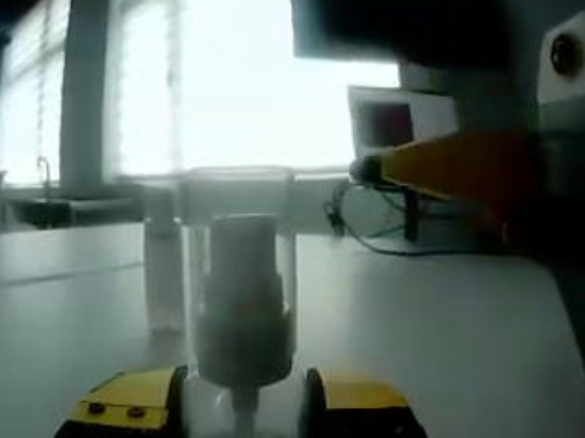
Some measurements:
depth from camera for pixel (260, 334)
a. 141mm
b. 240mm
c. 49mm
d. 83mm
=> d
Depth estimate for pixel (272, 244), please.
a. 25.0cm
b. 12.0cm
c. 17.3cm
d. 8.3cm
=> d
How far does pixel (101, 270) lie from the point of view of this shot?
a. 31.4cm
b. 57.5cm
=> b
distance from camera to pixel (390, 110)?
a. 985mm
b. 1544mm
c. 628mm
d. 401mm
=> a
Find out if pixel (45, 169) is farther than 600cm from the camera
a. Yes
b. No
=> b
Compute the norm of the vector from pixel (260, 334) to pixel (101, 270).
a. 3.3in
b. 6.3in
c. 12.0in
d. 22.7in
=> d
